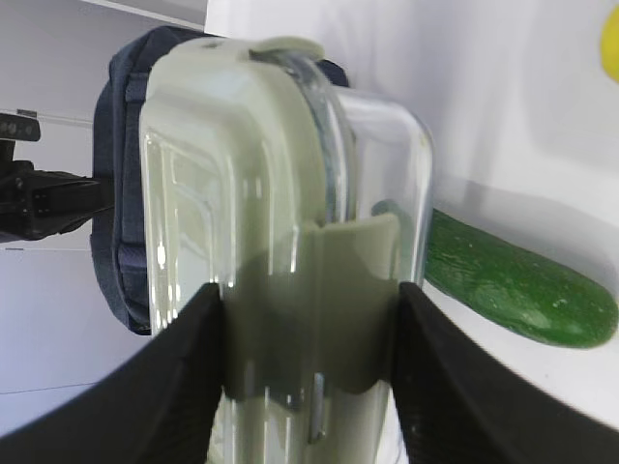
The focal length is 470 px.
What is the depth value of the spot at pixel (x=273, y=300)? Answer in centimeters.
9.8 cm
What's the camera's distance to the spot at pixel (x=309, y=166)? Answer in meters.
0.091 m
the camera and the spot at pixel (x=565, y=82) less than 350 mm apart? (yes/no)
yes
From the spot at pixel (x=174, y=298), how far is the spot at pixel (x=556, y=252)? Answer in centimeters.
20.2 cm
